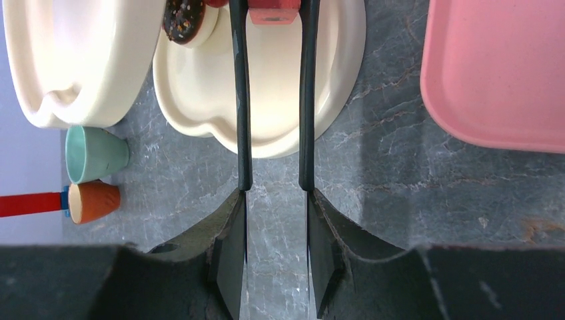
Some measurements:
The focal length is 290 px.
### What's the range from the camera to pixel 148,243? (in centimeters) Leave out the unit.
37.9

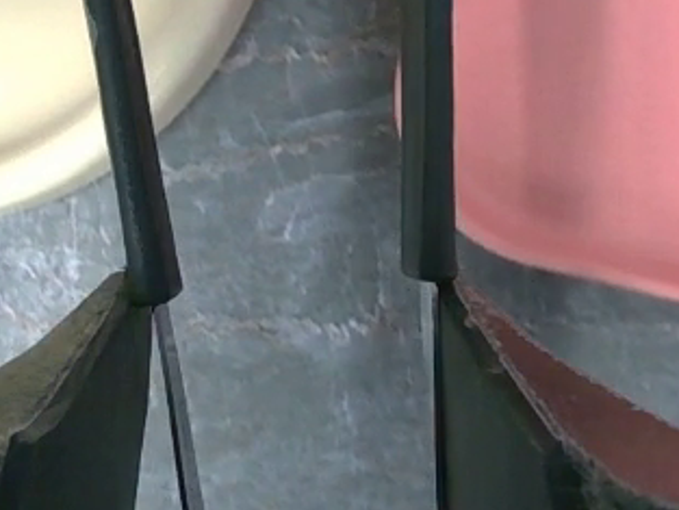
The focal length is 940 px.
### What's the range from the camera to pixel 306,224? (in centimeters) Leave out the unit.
20.8

